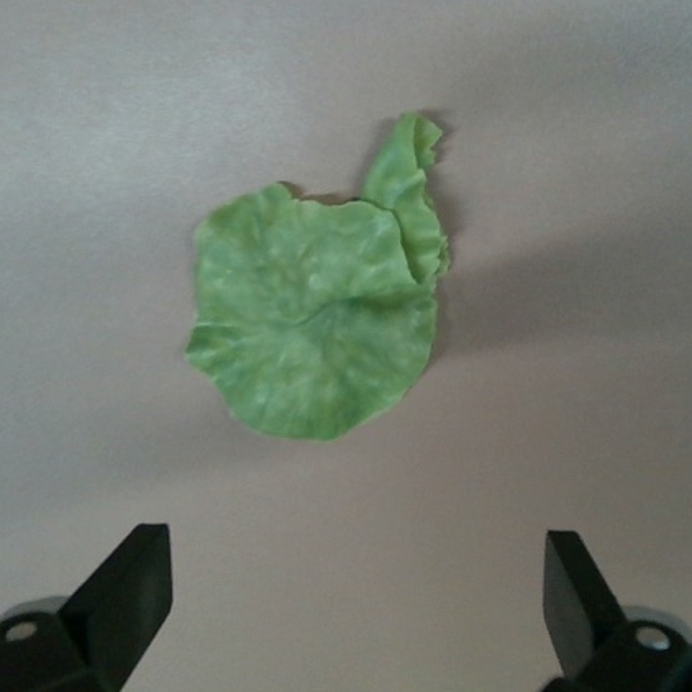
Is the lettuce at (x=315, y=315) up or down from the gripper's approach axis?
It's up in the gripper's frame.

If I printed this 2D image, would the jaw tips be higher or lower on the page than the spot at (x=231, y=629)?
The jaw tips are higher in the 2D image.

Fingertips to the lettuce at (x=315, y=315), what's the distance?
Around 12.1cm to the lettuce at (x=315, y=315).

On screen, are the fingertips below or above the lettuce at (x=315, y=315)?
In the 2D image, the fingertips are below the lettuce at (x=315, y=315).

